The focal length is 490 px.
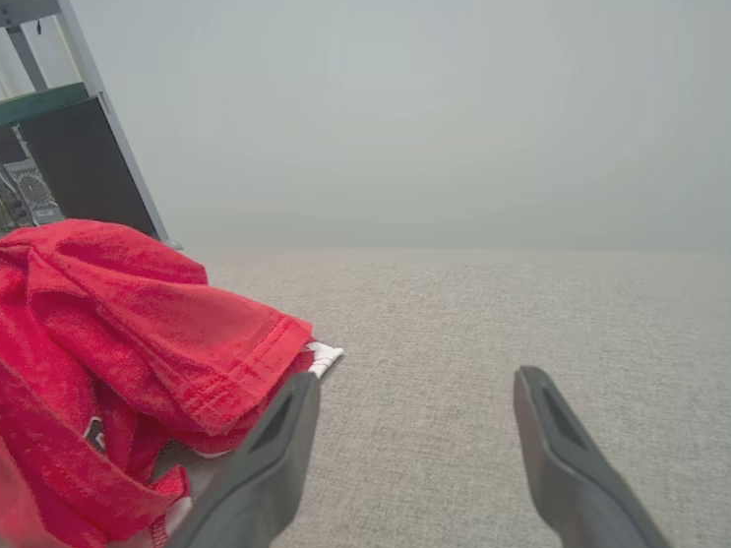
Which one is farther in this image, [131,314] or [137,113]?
[137,113]

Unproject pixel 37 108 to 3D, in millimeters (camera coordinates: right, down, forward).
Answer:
(-717, -361, 1125)

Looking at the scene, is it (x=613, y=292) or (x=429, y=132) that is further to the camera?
(x=429, y=132)

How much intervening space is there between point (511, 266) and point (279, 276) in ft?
0.61

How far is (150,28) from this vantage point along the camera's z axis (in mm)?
710

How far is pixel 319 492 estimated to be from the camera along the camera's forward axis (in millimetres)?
200

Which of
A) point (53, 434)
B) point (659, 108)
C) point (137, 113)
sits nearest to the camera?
point (53, 434)

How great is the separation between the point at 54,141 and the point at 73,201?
138mm

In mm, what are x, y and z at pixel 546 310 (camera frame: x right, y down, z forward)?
(112, 23, 291)

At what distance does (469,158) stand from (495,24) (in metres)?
0.16

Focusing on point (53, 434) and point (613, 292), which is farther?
point (613, 292)

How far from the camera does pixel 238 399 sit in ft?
0.68

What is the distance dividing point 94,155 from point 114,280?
1.20 meters

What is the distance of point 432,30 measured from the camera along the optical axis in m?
0.58

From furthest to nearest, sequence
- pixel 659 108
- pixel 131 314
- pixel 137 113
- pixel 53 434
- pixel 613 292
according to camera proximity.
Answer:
pixel 137 113 > pixel 659 108 > pixel 613 292 > pixel 131 314 > pixel 53 434

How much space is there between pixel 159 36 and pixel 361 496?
28.61 inches

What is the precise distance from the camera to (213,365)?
206 millimetres

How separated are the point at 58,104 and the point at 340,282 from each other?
109.9cm

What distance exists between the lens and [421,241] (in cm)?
73.1

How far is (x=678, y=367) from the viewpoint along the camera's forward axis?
0.22 m

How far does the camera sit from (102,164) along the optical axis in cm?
123.2

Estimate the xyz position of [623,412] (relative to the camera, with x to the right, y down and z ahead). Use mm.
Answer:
(115, 62, 205)

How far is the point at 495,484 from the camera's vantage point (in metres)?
0.19
